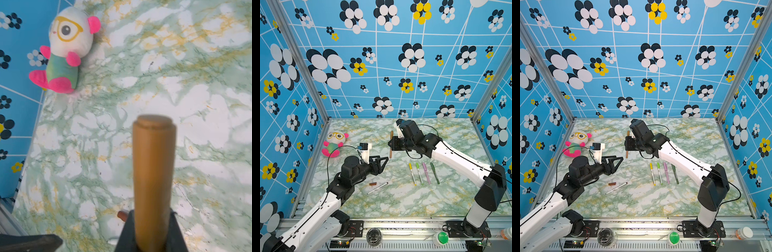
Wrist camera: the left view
Estimate the camera's range to the plush toy located at (66, 51). Use inches. Reply in plain English.
In camera coordinates, the plush toy located at (66, 51) has a depth of 16.5 inches.
Can you tell if the surface at (141, 241) is more than 1 inch away from the camera?
Yes
Of the surface at (37, 21) and the surface at (68, 140), which is a longer way from the camera? Reply in plain English.
Given the surface at (37, 21) and the surface at (68, 140), the farther one from the lens is the surface at (37, 21).
depth from camera for the surface at (247, 186)
Use inches. Reply in plain English.
The surface at (247, 186) sits 9.4 inches from the camera.
How far off is the surface at (4, 128) from whoever took this picture in inches? Reply in plain English.
From the lens, the surface at (4, 128) is about 22.3 inches away.
depth of the surface at (197, 77)
Use inches. Reply in plain English.
The surface at (197, 77) has a depth from the camera of 11.7 inches.
Distance from camera to the surface at (177, 18): does it exceed 6 inches?
Yes
